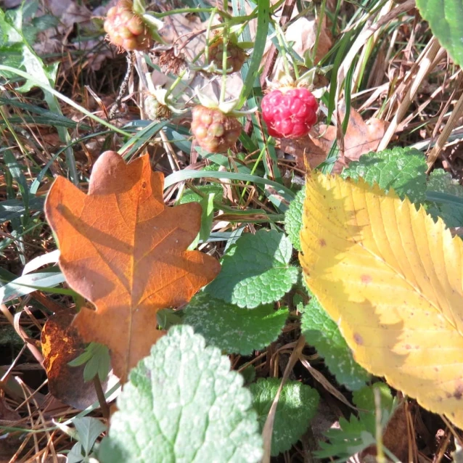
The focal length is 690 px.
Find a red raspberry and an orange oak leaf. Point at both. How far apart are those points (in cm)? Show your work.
Red raspberry: pixel (289, 112), depth: about 17.8 cm
Orange oak leaf: pixel (127, 253), depth: about 17.8 cm
Offset across the image: about 5.6 cm
Depth offset = 17.8 - 17.8 = 0.0 cm
Straight-line distance = sqrt(offset across the image^2 + depth offset^2) = sqrt(5.6^2 + 0.0^2) = 5.6 cm
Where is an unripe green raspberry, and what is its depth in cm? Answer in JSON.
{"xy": [215, 129], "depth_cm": 17.4}
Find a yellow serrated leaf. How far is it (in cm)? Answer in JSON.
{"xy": [408, 305], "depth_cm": 16.7}
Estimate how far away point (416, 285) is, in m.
0.169
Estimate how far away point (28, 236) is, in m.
0.216
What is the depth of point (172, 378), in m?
0.153
